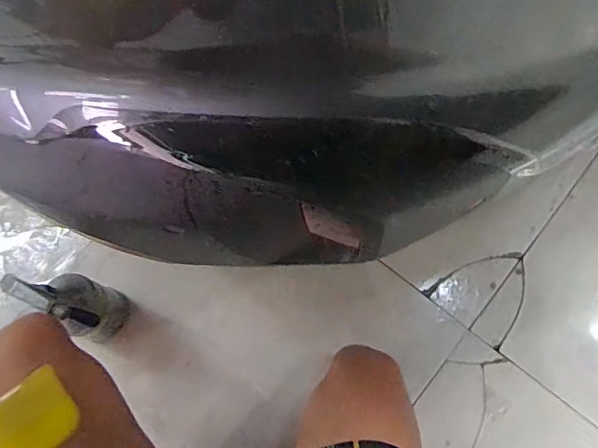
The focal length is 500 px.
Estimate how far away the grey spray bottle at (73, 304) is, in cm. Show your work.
Endpoints: (4, 275), (122, 327)
Actual size ≈ 19.3 cm
Size in pixels = √((122 − 4)² + (327 − 275)²) = 129 px
Distance = focal length × actual size ÷ size in pixels = 500 × 19.3 ÷ 129 = 74.8 cm
